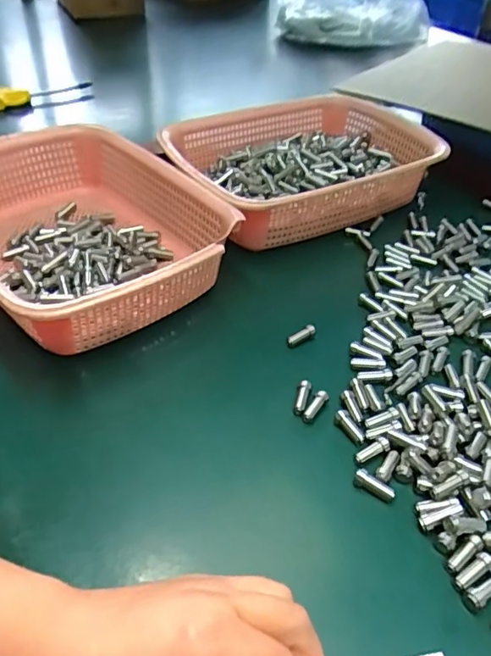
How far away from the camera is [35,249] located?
1.726 feet

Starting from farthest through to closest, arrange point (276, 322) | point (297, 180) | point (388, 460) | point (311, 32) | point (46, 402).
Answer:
point (311, 32) > point (297, 180) > point (276, 322) > point (46, 402) > point (388, 460)

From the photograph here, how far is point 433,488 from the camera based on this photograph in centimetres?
33.1

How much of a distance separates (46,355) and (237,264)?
0.202 m

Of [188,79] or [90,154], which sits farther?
[188,79]

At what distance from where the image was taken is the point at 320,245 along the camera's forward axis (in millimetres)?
556

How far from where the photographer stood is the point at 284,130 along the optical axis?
2.166ft

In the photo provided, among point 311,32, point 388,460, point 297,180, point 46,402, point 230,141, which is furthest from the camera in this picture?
point 311,32

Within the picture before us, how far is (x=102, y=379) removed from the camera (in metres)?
0.411

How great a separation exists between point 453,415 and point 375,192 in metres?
0.261

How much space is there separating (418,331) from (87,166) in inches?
15.90

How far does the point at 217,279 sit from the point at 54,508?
249 mm

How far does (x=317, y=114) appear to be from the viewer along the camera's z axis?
669 mm

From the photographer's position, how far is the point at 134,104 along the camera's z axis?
3.421ft

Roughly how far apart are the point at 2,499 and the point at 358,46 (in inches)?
40.40

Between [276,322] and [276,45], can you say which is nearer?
[276,322]

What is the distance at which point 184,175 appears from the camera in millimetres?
512

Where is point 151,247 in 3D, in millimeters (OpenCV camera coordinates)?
(-92, -80, 516)

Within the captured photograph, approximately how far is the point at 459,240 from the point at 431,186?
4.99 inches

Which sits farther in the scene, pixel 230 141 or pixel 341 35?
pixel 341 35

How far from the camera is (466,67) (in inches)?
26.85

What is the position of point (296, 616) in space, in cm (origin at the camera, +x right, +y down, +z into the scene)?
(2.4, 13.4, 24.3)

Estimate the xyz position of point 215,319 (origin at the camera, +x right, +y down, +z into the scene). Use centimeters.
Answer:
(-2.6, -0.7, 46.1)
